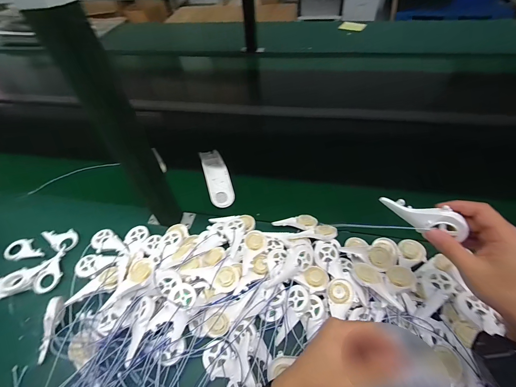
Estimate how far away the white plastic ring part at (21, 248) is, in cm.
54.1
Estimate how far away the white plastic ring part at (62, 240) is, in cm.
55.5
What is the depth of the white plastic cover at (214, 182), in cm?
62.6
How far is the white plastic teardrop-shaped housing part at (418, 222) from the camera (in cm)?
31.0
